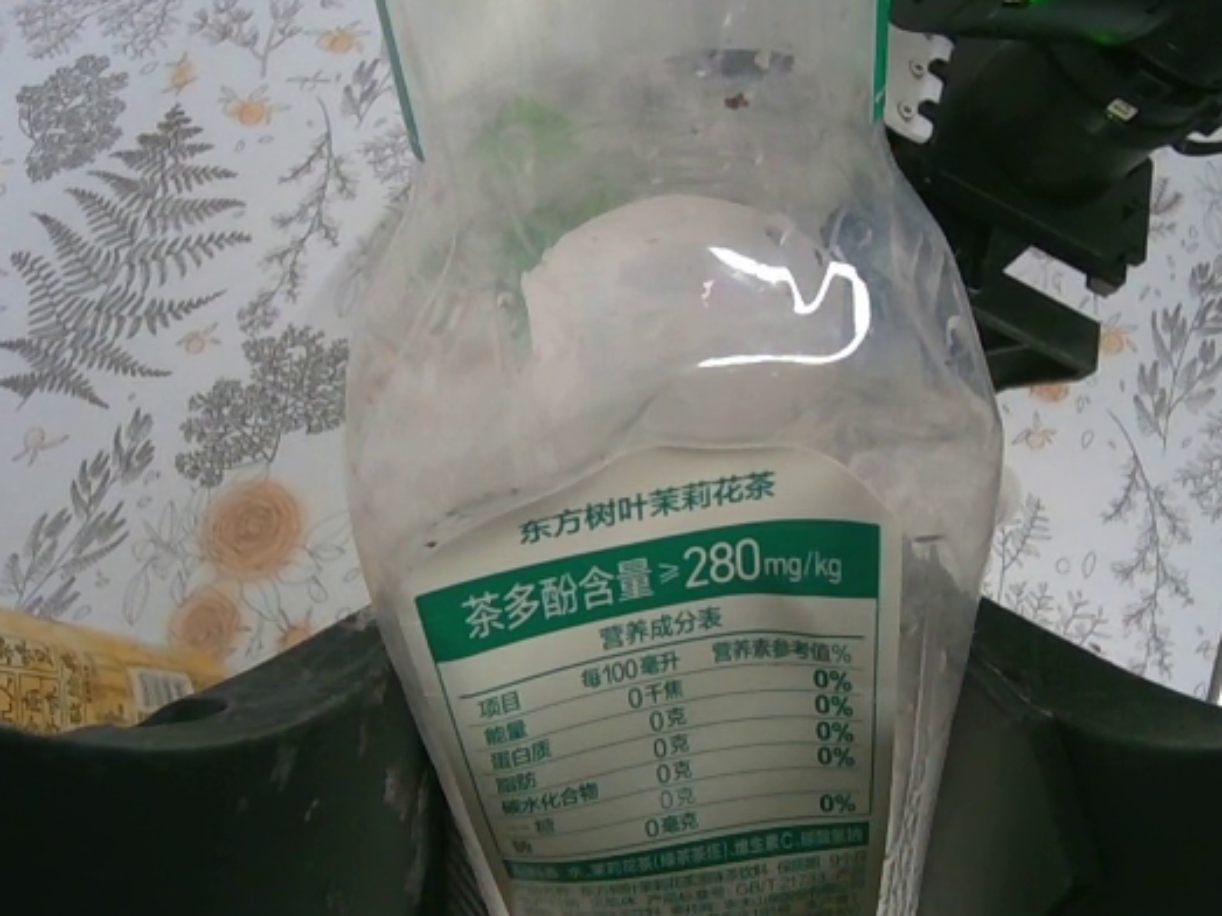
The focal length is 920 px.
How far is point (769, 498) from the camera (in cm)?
7.5
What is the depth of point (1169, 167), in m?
0.455
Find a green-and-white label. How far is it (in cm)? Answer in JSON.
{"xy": [660, 646], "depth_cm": 7.9}
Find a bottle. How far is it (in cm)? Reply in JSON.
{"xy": [676, 424], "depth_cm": 7.1}
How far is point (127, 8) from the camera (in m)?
0.466
